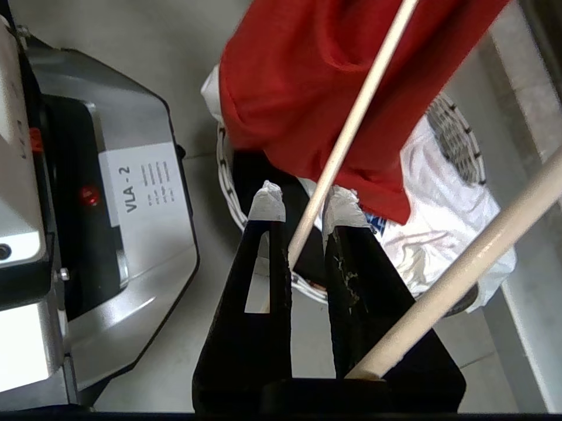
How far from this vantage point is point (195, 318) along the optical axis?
0.714 metres

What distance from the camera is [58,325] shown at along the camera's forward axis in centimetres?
26.7

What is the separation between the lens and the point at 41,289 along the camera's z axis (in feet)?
0.879

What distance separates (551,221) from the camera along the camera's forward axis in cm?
68.1

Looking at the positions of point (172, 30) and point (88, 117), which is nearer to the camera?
point (88, 117)

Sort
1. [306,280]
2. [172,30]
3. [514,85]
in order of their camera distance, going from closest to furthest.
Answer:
[306,280] < [514,85] < [172,30]

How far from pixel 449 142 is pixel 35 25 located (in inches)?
32.18

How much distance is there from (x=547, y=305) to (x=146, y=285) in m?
0.759

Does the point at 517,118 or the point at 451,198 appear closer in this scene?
the point at 451,198

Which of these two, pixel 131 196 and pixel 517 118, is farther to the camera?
pixel 517 118

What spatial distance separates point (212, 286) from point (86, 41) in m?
0.573

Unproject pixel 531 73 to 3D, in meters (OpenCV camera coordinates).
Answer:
(0.463, -0.253, 0.704)

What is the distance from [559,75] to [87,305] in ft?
2.834

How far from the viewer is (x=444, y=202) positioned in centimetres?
50.1

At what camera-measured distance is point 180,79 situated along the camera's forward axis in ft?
2.696

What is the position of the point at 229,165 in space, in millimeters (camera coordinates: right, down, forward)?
(-65, -57, 475)

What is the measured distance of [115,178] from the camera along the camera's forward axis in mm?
500

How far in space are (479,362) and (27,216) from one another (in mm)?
949

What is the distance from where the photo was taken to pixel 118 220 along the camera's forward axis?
1.611 feet

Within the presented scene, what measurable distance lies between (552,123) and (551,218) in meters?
0.174

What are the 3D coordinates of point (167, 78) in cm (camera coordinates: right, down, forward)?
(-24.8, -28.7, 81.3)

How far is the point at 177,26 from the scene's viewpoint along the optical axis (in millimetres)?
846

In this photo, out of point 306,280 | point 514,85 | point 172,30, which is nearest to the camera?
point 306,280
